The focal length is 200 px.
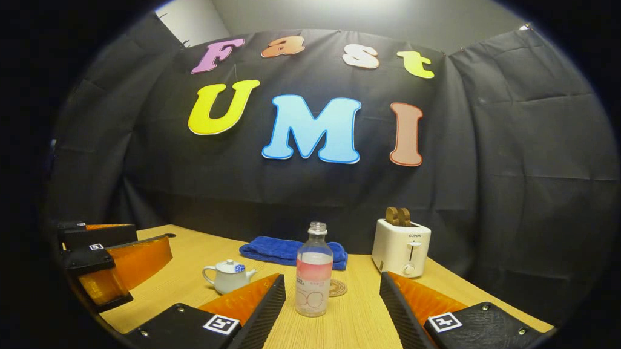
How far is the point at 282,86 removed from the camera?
740mm

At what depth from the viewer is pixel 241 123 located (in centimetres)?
73.5

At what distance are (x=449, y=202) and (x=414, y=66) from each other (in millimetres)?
757

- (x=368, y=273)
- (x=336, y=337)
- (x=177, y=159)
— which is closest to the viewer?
(x=336, y=337)

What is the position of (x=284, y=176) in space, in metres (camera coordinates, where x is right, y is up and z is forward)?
(-0.095, -0.006, 0.693)

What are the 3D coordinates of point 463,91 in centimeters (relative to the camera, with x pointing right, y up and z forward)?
(76.6, 52.7, 68.3)

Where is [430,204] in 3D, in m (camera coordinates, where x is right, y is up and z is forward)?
(0.459, -0.123, 0.633)

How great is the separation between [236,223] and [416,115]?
870 millimetres

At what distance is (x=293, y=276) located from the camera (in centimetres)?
43.0

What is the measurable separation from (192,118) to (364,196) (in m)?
0.852

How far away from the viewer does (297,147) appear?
69.8 cm

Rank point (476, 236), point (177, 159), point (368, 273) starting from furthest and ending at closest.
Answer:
1. point (177, 159)
2. point (476, 236)
3. point (368, 273)

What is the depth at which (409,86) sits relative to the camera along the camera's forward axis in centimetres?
70.1

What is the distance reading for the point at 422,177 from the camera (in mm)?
648

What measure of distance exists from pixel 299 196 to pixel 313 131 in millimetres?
273

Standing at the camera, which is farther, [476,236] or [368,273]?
[476,236]

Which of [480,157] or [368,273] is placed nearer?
[368,273]

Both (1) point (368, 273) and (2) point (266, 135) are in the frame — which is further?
(2) point (266, 135)

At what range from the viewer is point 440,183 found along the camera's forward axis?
25.13 inches

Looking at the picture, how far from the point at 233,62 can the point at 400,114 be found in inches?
33.71

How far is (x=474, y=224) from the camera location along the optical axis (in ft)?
1.969

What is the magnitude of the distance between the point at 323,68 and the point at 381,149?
477 mm

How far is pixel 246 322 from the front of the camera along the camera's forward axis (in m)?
0.069
